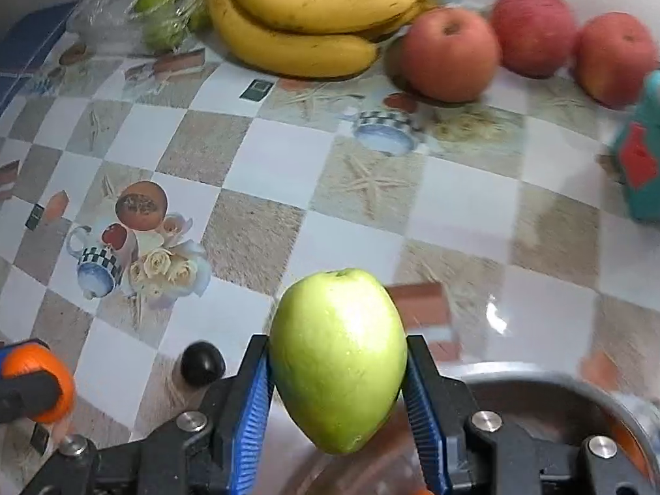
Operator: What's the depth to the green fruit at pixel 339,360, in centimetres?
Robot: The green fruit at pixel 339,360 sits about 9.8 cm away.
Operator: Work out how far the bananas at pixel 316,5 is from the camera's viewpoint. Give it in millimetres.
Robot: 256 mm, roughly.
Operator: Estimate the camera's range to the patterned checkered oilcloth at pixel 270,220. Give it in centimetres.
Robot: 26.7 cm or so.
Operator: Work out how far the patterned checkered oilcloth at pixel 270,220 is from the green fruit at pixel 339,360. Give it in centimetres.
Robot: I get 18.1 cm.
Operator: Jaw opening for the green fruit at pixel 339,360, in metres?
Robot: Around 0.039 m across.
